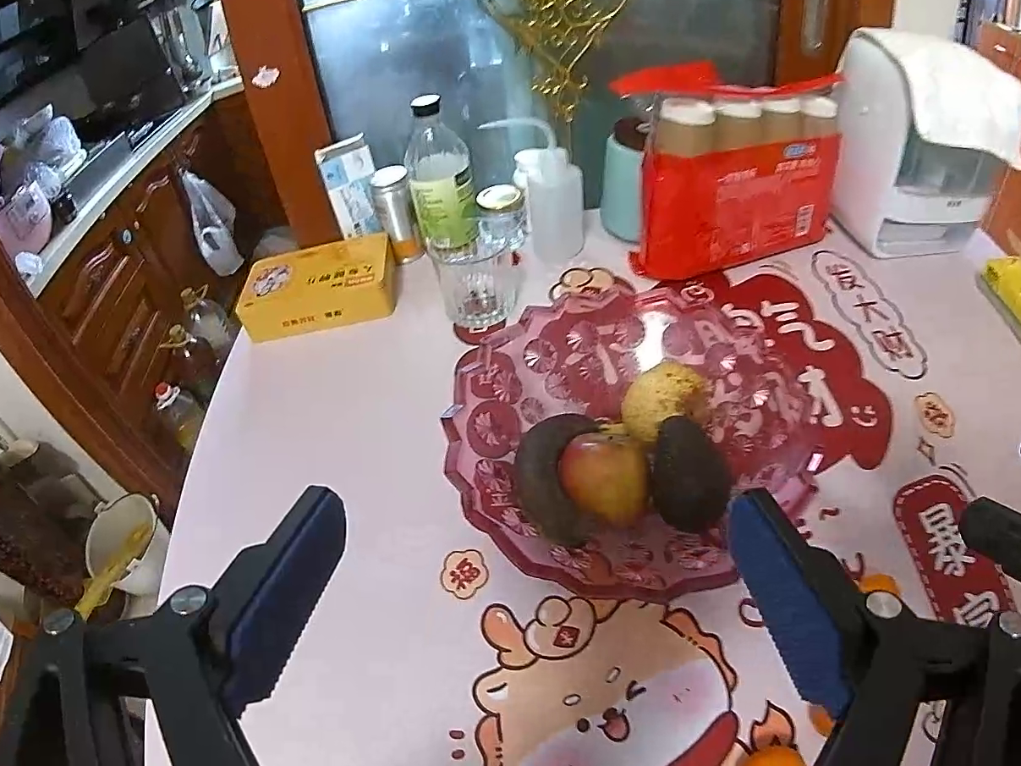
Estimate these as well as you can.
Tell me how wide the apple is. About 6.1 centimeters.
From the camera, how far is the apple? About 33.8 centimeters.
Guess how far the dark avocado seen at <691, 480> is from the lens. About 32.3 centimeters.
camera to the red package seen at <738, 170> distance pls About 48.4 centimeters.
